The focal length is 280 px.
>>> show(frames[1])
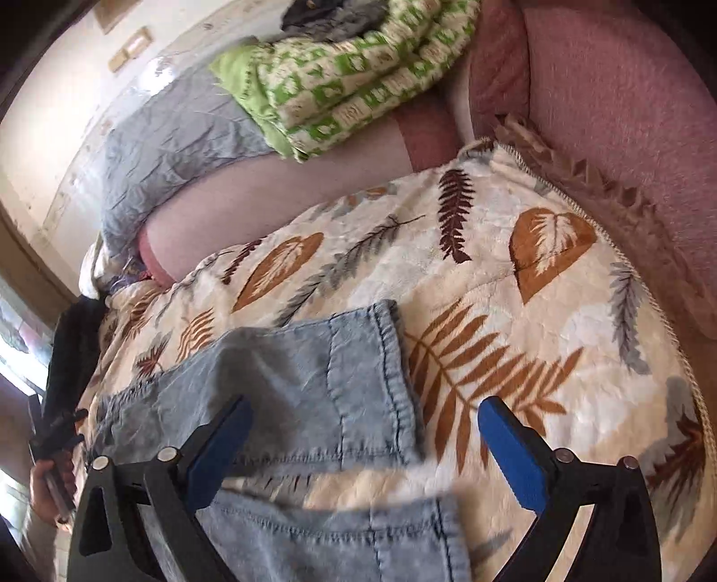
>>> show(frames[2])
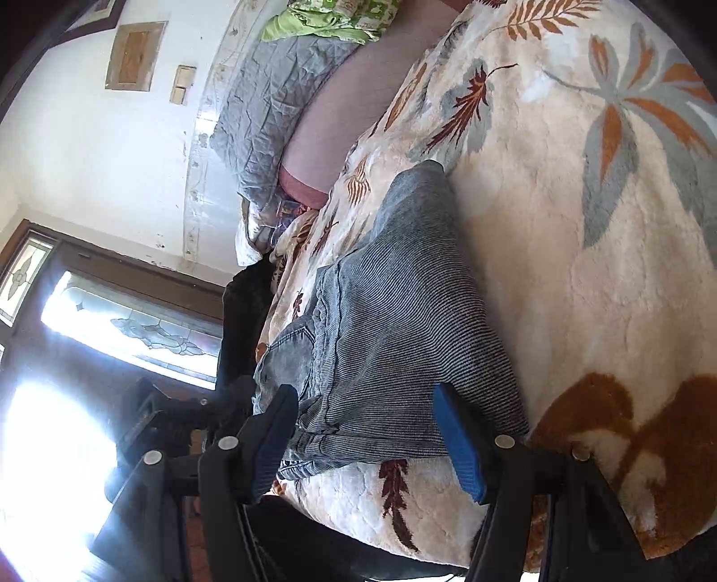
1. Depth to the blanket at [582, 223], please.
Depth: 0.076 meters.
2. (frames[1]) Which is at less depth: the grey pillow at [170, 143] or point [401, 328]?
Point [401, 328] is in front.
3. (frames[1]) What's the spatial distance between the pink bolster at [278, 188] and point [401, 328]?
Just about 0.369 meters.
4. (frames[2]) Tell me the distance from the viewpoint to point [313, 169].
The camera is 0.650 meters from point [313, 169].
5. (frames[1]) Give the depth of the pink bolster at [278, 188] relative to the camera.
The depth is 0.448 meters.
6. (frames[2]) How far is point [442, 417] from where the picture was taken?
Approximately 0.096 meters.
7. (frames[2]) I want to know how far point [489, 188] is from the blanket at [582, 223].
My estimate is 0.070 meters.
